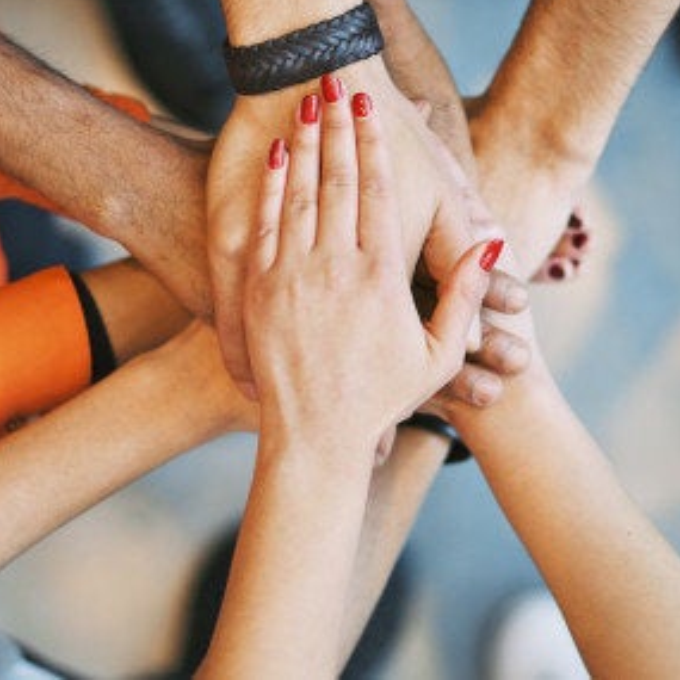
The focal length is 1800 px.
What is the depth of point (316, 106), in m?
0.782
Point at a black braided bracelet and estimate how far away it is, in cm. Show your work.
Location: (304, 53)
Endpoints: (230, 77), (380, 27)
Apparent size = √((380 - 230)² + (77 - 27)²) = 158 px
Real size ≈ 7.0 cm
Distance from the camera = focal length × real size / apparent size = 1800 × 7.0 / 158 = 79.7 cm
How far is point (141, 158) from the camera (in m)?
0.829
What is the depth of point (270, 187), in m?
0.787
